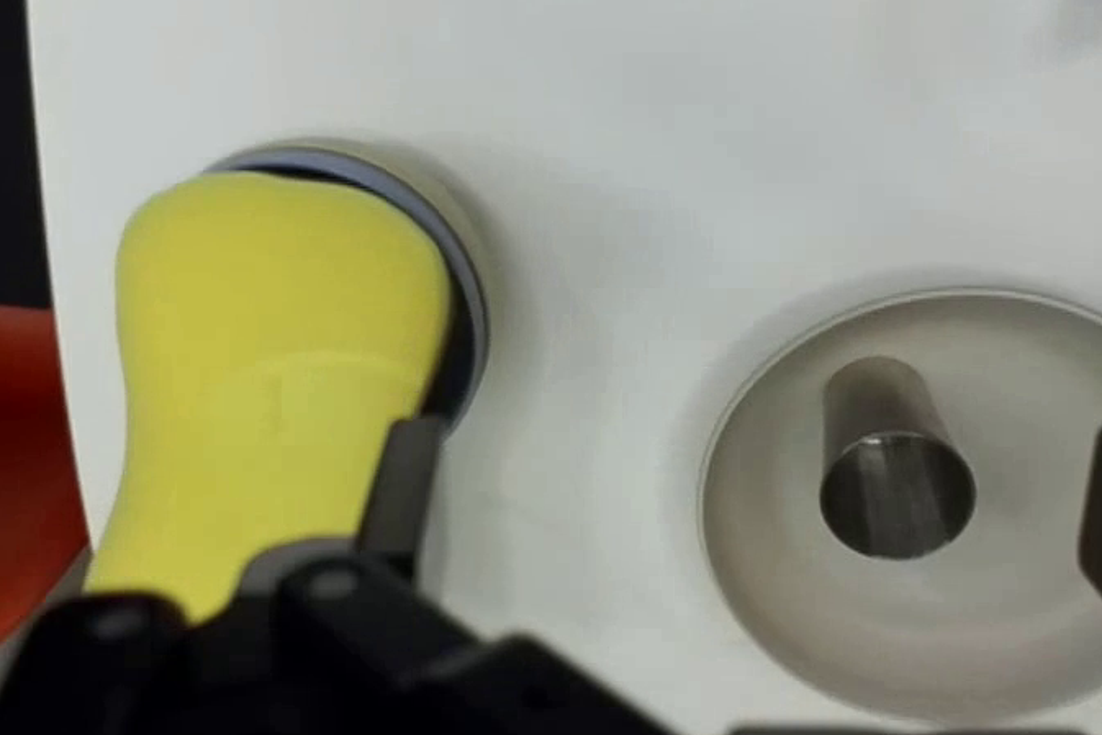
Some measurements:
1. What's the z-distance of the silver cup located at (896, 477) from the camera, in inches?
18.5 in.
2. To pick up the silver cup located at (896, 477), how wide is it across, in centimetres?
5.4 cm.
